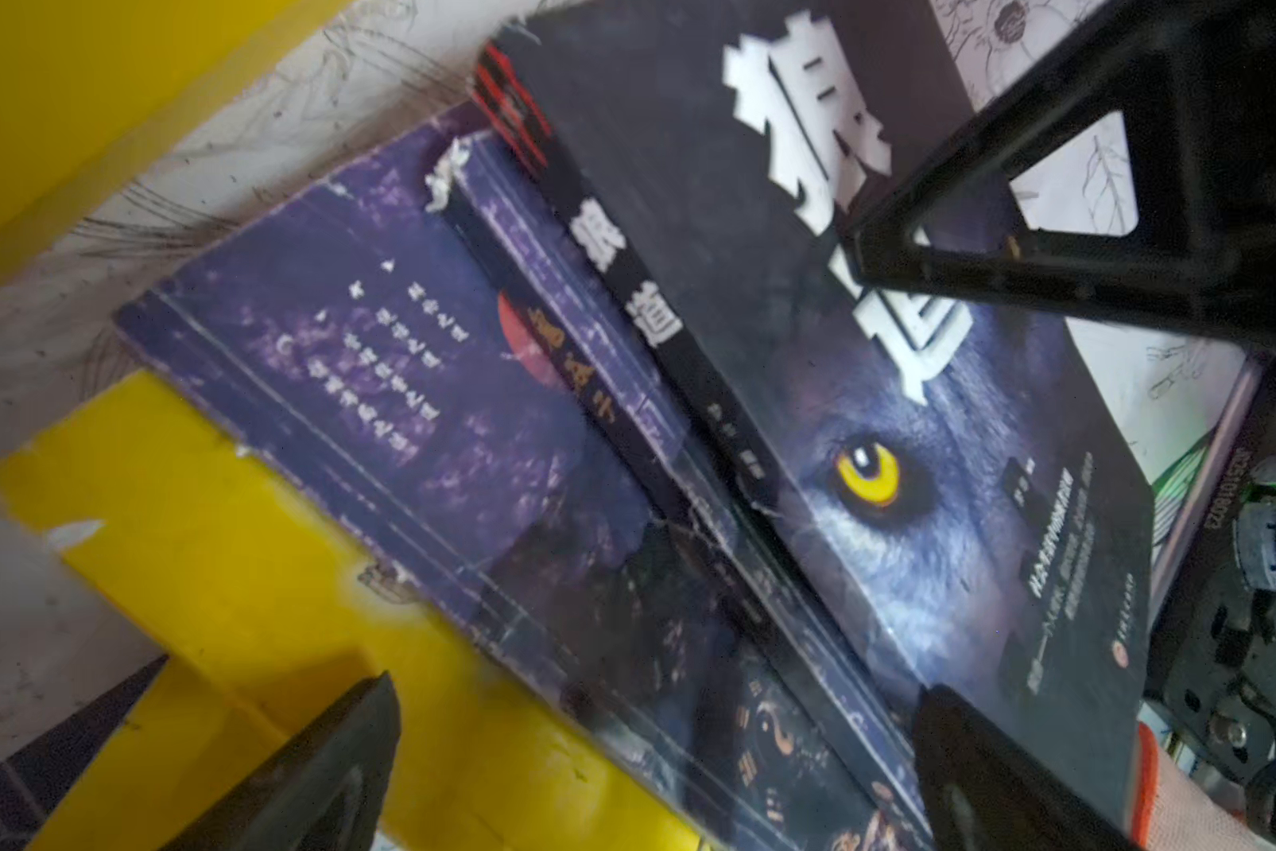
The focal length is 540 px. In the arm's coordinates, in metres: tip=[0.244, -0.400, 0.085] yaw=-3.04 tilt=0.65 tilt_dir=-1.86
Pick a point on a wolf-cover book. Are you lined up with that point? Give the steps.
Wolf-cover book: pixel (869, 374)
Going straight down, the gripper lands at: (612, 668)
Error right in the image ~ 0.061 m
Error up in the image ~ 0.063 m
Image right, in the arm's axes = (cos(yaw), sin(yaw)) = (cos(-3.04), sin(-3.04)) = (-0.995, -0.101)
Image up, in the arm's axes = (-sin(yaw), cos(yaw)) = (0.101, -0.995)
Move = error right * image right + error up * image up = 0.061 * (-0.995, -0.101) + 0.063 * (0.101, -0.995) = (-0.054, -0.069) m
New position = tip + move = (0.244, -0.400) + (-0.054, -0.069) = (0.190, -0.469) m
Distance to move = sqrt((-0.054)**2 + (-0.069)**2) = 0.088 m
Lined up (within 0.02 m)? 0.088 >= 0.02, so no
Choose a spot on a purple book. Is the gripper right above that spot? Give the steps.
Purple book: pixel (413, 374)
Going straight down, the gripper lands at: (612, 668)
Error right in the image ~ -0.043 m
Error up in the image ~ 0.059 m
Image right, in the arm's axes = (cos(yaw), sin(yaw)) = (cos(-3.04), sin(-3.04)) = (-0.995, -0.101)
Image up, in the arm's axes = (-sin(yaw), cos(yaw)) = (0.101, -0.995)
Move = error right * image right + error up * image up = -0.043 * (-0.995, -0.101) + 0.059 * (0.101, -0.995) = (0.049, -0.054) m
New position = tip + move = (0.244, -0.400) + (0.049, -0.054) = (0.293, -0.454) m
Distance to move = sqrt(0.049**2 + (-0.054)**2) = 0.073 m
Lined up (within 0.02 m)? 0.073 >= 0.02, so no
